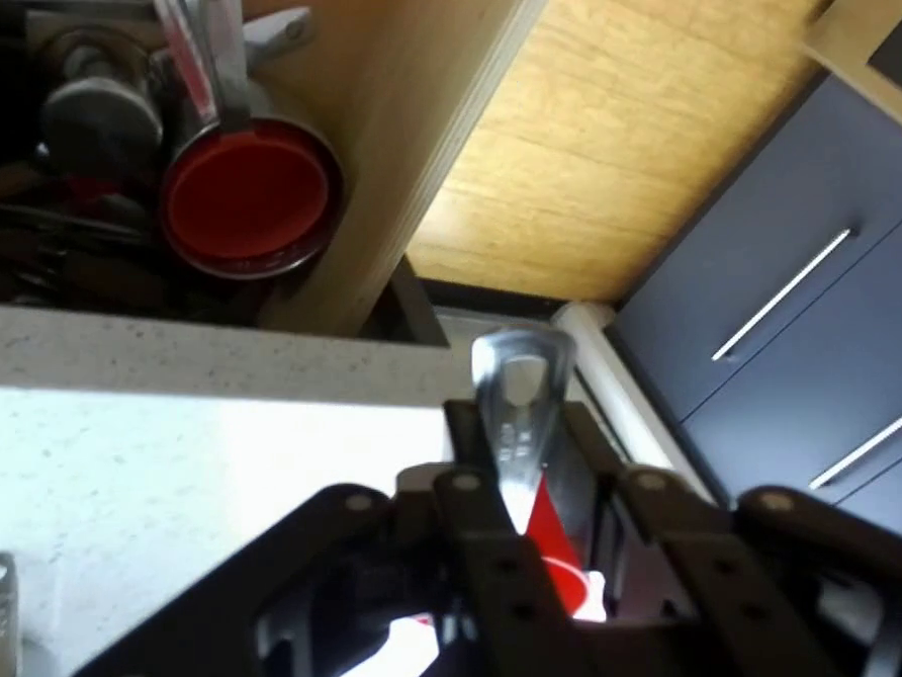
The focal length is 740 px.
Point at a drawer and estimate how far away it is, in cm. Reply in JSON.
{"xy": [840, 175], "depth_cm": 128.2}
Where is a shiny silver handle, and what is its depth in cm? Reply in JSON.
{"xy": [844, 234], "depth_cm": 128.0}
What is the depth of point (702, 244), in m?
1.51
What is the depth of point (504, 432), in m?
0.17
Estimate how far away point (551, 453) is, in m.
0.16
